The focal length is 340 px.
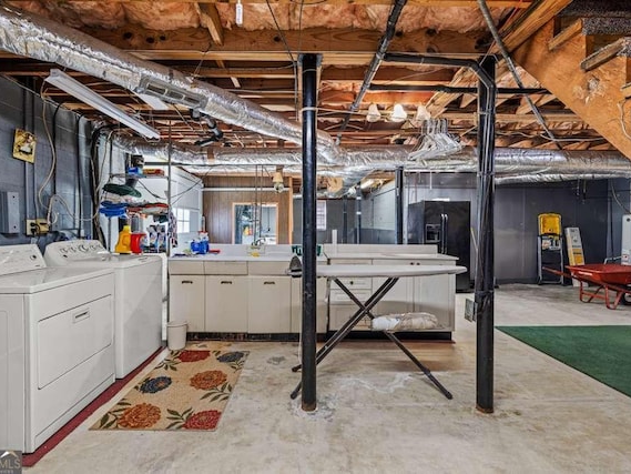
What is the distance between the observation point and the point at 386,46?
2.14 metres

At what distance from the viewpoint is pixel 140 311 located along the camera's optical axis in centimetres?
282

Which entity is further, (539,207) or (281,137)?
(539,207)

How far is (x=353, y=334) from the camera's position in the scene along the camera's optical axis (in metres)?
3.62

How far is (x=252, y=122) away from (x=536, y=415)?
3.01 m

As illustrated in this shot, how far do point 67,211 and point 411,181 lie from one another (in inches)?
231

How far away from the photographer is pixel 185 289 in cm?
347

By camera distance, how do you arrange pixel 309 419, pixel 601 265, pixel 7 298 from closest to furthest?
pixel 7 298
pixel 309 419
pixel 601 265

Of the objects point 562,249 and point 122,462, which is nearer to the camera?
point 122,462

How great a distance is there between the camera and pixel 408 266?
2.55 metres

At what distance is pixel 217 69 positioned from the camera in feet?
9.02

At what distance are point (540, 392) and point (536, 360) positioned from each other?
0.71m

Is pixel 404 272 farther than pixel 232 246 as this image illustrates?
No

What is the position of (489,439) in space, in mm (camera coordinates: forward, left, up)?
(1970, -994, -1155)

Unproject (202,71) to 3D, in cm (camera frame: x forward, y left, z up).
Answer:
(276, 93, 136)

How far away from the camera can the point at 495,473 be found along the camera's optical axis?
170cm

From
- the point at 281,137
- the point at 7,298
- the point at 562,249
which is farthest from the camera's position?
the point at 562,249

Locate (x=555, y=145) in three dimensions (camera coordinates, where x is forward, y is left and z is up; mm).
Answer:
(5478, -3784, 1439)

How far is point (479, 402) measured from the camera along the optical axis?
7.43 feet

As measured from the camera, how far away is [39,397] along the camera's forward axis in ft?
5.77

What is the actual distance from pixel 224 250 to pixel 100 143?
1.80 meters

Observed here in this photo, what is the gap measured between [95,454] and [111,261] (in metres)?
1.41

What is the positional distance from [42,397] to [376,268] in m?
2.09
